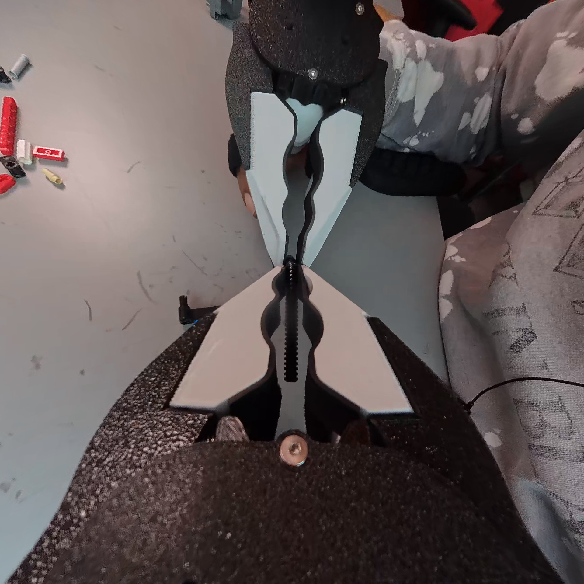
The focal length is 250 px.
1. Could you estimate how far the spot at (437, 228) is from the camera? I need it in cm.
Depth: 29 cm.
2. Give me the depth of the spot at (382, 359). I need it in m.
Around 0.08 m.
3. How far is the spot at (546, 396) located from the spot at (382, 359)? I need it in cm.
Roughly 15 cm in a straight line.
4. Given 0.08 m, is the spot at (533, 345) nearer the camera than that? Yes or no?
No.
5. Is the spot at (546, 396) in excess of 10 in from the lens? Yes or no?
No.
